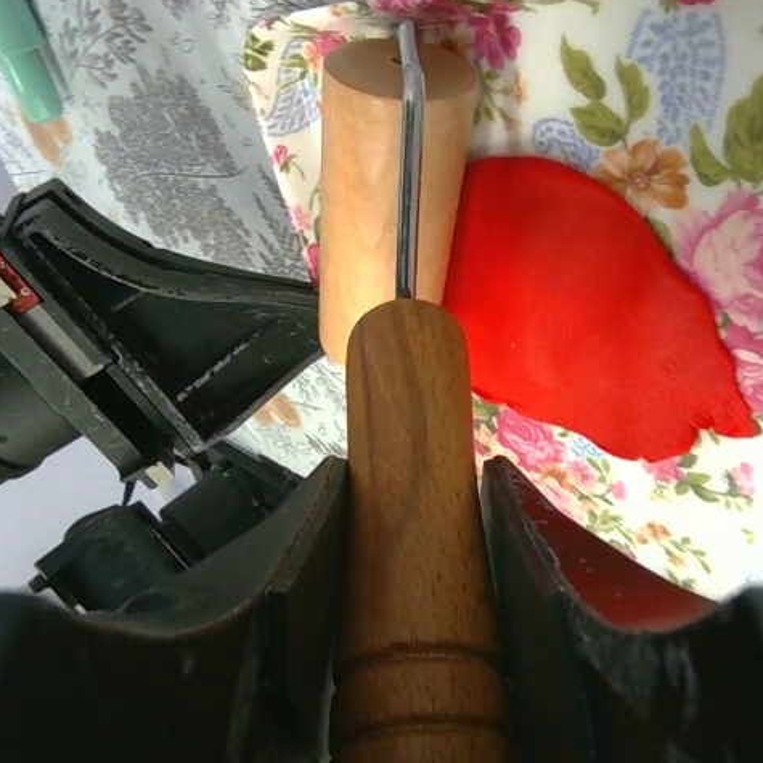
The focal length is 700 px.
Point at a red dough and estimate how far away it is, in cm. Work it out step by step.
Position in the image: (582, 312)
Edge pixels: (522, 158), (635, 459)
Apparent size = √((635 − 522)² + (459 − 158)²) = 322 px
Real size ≈ 10.1 cm
Distance from the camera = focal length × real size ÷ apparent size = 700 × 10.1 ÷ 322 = 22.0 cm
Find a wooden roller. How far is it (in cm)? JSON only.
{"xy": [421, 694], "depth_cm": 9.8}
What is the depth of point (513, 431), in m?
0.26
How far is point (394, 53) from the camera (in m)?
0.18
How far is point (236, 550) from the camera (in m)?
0.10
